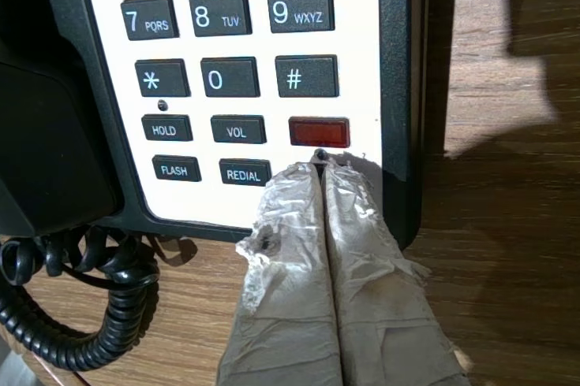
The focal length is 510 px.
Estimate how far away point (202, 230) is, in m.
0.152
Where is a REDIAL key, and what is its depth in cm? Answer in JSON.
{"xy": [244, 176], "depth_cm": 13.4}
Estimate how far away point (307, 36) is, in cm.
10.8
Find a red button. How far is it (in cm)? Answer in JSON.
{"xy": [318, 131], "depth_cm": 11.9}
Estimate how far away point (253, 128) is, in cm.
12.4
